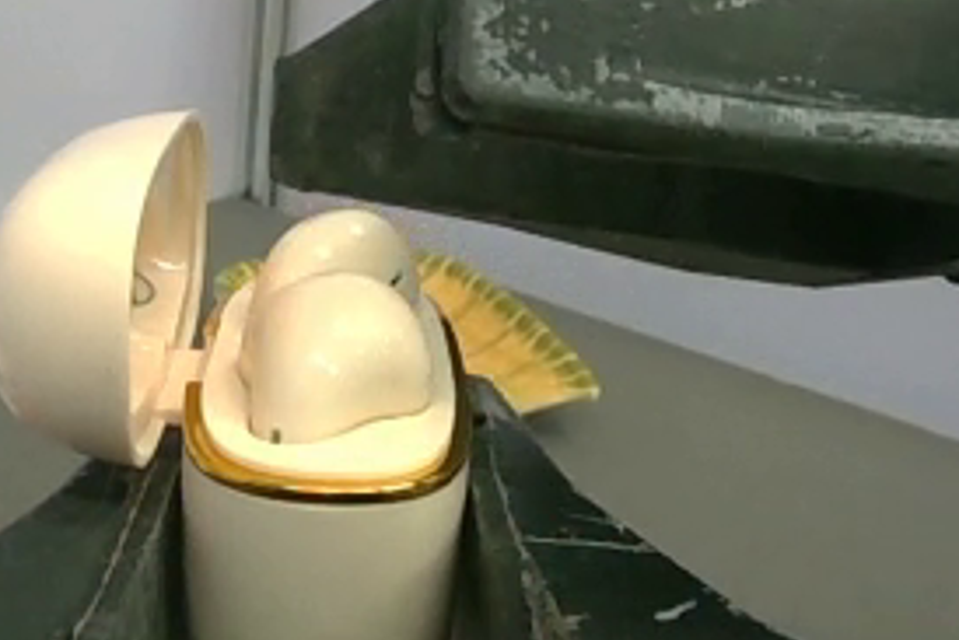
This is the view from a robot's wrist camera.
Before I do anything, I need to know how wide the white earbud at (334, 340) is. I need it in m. 0.014 metres.
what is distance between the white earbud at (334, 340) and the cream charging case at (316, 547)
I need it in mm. 15 millimetres.
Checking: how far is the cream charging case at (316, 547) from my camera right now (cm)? 9.9 centimetres.
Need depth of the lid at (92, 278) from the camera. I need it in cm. 10.0 centimetres.
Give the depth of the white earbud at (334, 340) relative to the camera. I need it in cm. 10.3 centimetres.
